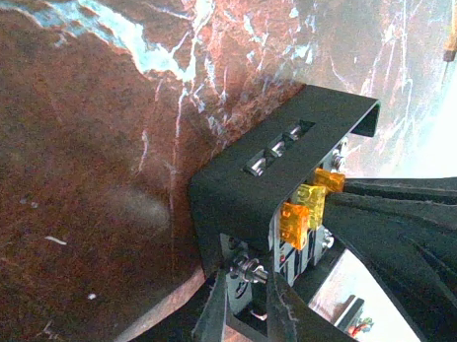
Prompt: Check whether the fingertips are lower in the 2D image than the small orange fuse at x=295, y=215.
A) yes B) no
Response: A

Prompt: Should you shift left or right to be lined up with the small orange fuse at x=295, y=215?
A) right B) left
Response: A

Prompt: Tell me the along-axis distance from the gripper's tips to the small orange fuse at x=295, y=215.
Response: 0.6 centimetres

